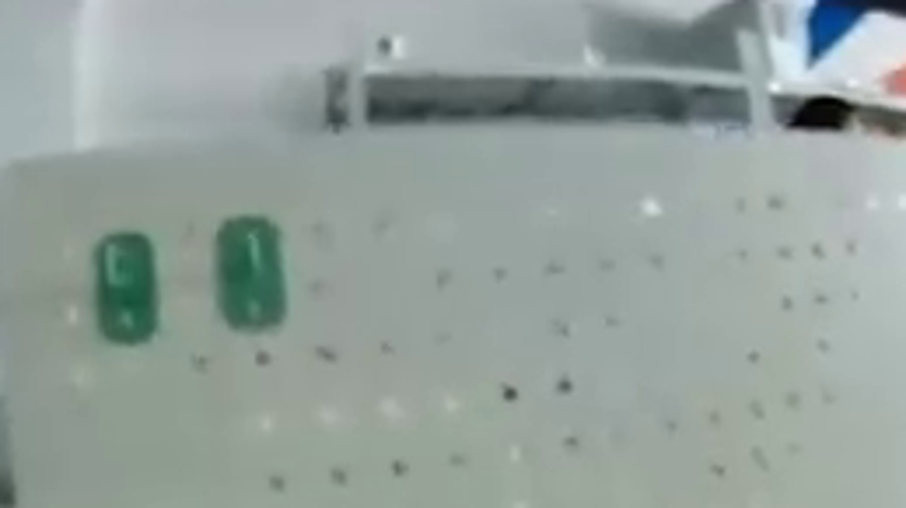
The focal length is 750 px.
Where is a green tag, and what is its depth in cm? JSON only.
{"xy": [253, 268], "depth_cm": 28.7}
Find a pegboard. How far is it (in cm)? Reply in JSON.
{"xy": [610, 408], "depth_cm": 33.4}
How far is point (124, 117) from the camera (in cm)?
245.0
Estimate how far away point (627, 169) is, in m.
0.339
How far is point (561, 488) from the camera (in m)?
0.326
